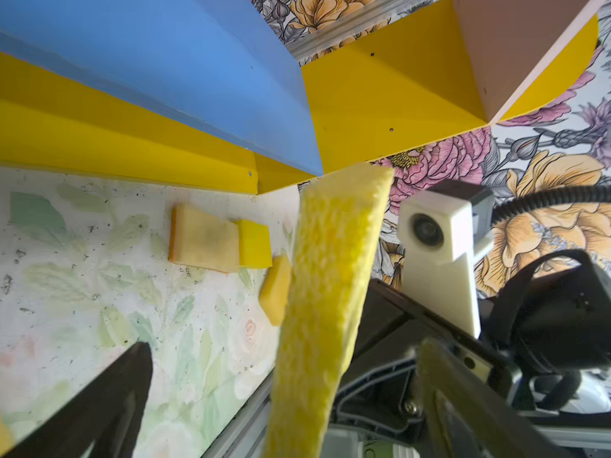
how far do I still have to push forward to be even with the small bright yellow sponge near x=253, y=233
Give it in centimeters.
33.7

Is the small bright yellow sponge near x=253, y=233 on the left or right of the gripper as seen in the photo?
left

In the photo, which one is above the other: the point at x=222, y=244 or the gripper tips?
the point at x=222, y=244

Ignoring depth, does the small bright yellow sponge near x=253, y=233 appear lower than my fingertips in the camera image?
no

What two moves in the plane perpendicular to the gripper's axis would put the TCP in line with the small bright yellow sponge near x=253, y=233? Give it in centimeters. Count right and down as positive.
-5.1, 17.2

